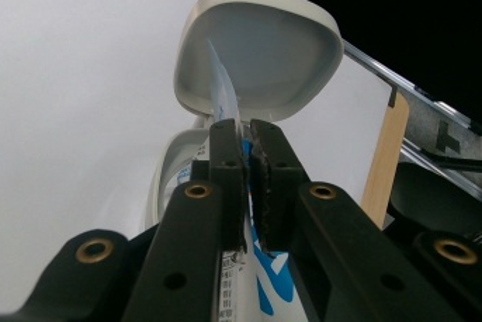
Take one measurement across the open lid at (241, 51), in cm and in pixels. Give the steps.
Real size ≈ 7.4 cm
Edge pixels: (180, 45), (339, 62)
Size in the image = √((339 − 180)² + (62 − 45)²) = 160 px
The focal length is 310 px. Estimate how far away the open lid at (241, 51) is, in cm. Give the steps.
Distance from the camera = focal length × real size ÷ size in the image = 310 × 7.4 ÷ 160 = 14.3 cm
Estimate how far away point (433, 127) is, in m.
1.467
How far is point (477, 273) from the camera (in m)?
0.056
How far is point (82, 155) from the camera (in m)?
0.252
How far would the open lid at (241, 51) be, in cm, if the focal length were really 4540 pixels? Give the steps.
Distance from the camera = focal length × real size ÷ size in the image = 4540 × 7.4 ÷ 160 = 210.0 cm
